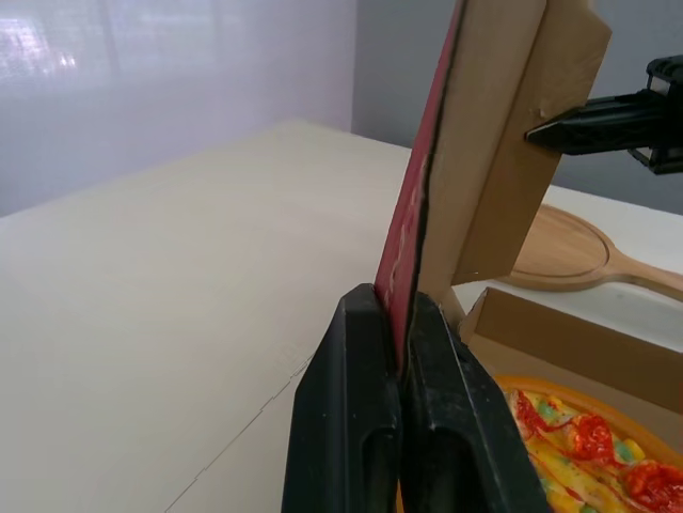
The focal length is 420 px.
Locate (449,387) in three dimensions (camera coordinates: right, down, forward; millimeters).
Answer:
(16, 19, 63)

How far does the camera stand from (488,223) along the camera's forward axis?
0.969 ft

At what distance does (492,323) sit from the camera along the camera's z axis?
1.139 feet

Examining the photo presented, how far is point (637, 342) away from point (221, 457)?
305mm

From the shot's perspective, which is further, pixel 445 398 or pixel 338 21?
pixel 338 21

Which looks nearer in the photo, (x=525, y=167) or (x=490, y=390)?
(x=490, y=390)

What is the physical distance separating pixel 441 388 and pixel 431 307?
0.017 metres

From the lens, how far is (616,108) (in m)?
0.254

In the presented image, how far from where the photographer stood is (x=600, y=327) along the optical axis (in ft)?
1.016

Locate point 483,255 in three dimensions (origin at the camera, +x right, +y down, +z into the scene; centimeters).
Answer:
(10.2, -0.2, 30.6)

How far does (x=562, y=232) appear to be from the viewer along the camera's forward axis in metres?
0.542

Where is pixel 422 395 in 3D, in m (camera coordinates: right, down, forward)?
(0.012, 0.020, 0.062)

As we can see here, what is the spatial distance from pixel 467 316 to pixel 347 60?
0.845 metres

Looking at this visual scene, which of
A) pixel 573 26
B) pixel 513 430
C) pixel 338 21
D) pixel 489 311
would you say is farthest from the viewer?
pixel 338 21

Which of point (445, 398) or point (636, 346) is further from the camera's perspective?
point (636, 346)

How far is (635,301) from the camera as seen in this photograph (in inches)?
17.26

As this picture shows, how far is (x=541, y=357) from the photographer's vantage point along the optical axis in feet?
1.104

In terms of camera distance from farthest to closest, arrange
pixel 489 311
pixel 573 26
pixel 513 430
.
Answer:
pixel 489 311 > pixel 573 26 > pixel 513 430

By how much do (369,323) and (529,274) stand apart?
0.434 meters

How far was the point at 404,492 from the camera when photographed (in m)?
0.064

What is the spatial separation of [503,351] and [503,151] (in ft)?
0.536

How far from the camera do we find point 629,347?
30.6 centimetres

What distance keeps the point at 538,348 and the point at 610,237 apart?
1.001 feet
